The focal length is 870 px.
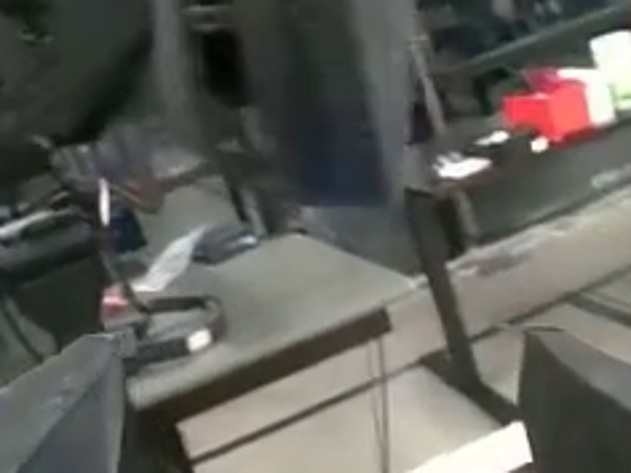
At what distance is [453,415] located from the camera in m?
2.891

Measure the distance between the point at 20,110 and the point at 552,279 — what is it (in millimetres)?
3580

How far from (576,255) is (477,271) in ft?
1.404

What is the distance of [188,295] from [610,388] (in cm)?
119.0

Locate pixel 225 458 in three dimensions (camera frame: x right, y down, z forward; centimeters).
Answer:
(-32.3, 78.6, 308.8)

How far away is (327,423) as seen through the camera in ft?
10.192

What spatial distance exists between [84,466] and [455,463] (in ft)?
3.017

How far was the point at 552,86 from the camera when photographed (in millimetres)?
2589

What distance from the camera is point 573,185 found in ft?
13.551

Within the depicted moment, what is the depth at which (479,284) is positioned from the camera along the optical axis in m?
3.861

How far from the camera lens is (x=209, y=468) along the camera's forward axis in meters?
3.033

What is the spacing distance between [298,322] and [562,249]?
3037 mm

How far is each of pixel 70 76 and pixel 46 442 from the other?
0.609 ft

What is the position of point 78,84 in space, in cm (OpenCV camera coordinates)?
(-6.8, -4.4, 24.4)

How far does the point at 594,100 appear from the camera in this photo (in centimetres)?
257.8

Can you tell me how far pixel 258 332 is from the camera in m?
1.121

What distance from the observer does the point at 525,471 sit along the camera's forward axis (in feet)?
2.841

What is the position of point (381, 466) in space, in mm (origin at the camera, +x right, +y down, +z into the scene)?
(196, 709, 2726)
